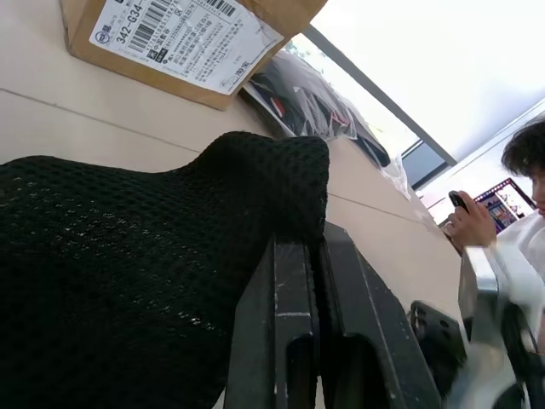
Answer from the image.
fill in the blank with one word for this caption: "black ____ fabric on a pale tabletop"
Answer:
mesh
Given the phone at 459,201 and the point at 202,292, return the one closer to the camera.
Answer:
the point at 202,292
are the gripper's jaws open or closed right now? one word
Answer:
closed
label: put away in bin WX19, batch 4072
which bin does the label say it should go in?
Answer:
it should go in bin WX19.
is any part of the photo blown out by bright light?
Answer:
yes, the upper right is very bright and washed out.
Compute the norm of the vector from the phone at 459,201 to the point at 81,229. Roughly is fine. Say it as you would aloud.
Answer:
thirty-six inches
